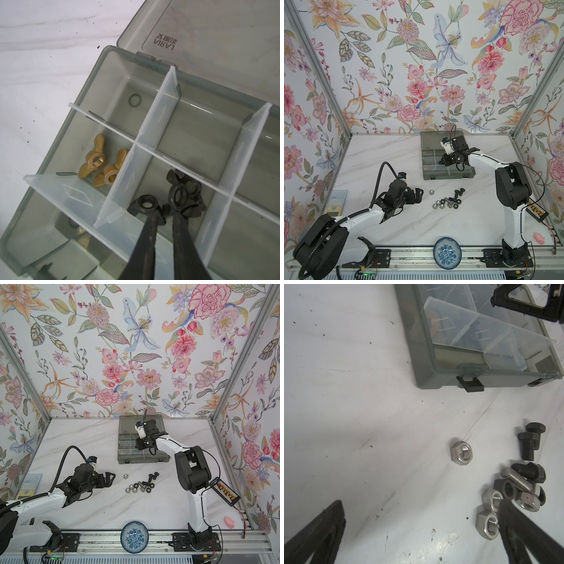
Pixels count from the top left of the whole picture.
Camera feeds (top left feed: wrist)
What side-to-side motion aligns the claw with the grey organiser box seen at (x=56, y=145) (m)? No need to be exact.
It comes to 0.10 meters to the left.
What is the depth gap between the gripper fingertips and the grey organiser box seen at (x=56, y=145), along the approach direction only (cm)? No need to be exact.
Looks like 6 centimeters.
